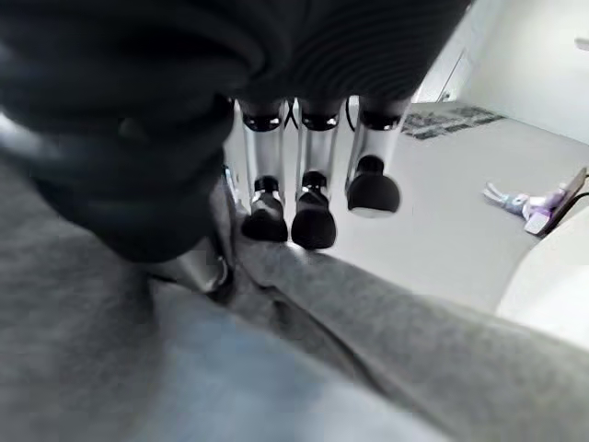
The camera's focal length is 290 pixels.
How much further from the lens than the point at <135, 16> is the point at <152, 365>?
1) 34 millimeters 2) 8 millimeters 3) 16 millimeters 4) 4 millimeters

1)

Camera-to-point at <391, 374> range?
1) 77 millimeters 2) 139 millimeters 3) 253 millimeters 4) 42 millimeters

1)

In this image, is the point at <32, 93> over 88 millimeters away from the camera?
1) No 2) Yes

1)

Along the viewing direction, how far away is the point at <538, 351>?
1) 71 millimeters 2) 37 millimeters

1)

